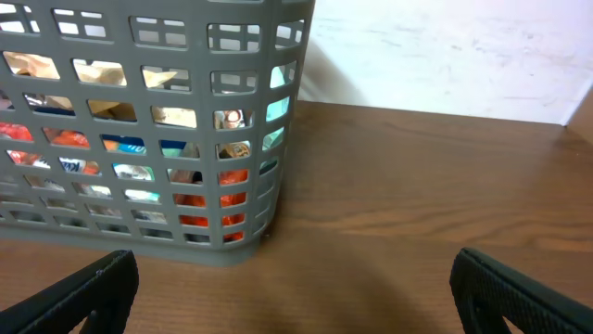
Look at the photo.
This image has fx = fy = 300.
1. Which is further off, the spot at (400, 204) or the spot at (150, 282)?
the spot at (400, 204)
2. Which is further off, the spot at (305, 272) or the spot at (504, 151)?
the spot at (504, 151)
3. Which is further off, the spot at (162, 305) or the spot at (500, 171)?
the spot at (500, 171)
